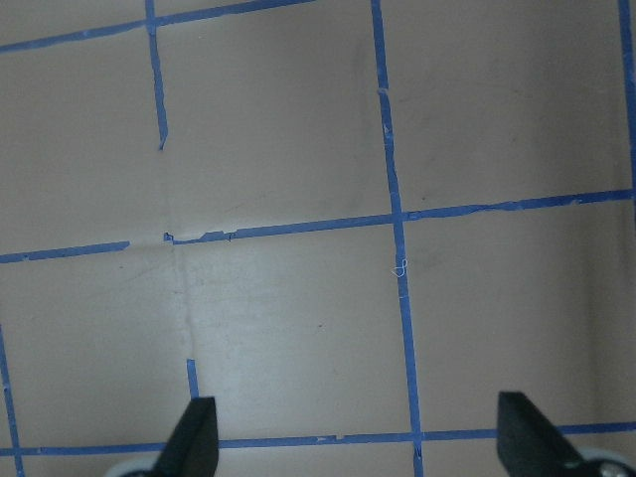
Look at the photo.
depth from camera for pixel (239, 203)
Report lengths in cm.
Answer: 50.9 cm
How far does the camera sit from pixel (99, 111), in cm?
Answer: 52.0 cm
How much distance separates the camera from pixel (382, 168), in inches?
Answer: 19.2 in
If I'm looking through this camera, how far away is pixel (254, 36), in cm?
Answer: 49.3 cm
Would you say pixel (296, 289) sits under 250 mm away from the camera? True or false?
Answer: False
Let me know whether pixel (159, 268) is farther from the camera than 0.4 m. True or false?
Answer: True
